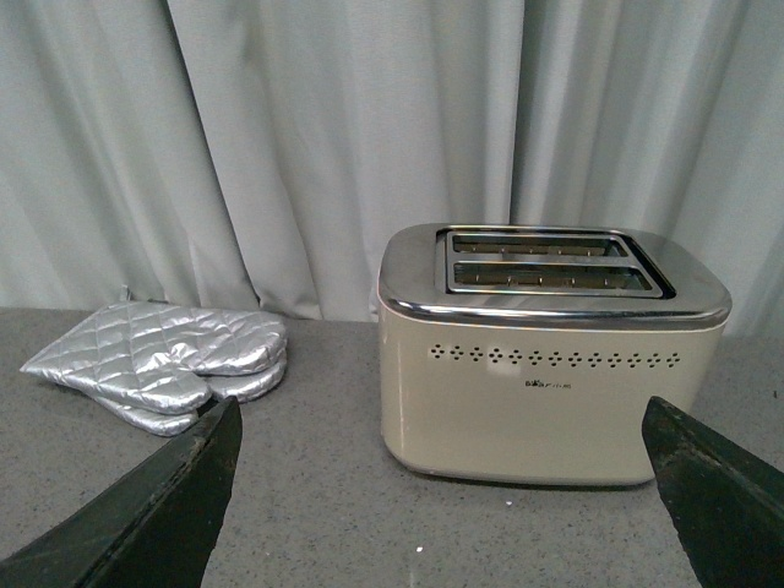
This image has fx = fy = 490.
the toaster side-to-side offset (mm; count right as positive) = 83
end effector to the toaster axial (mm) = 193
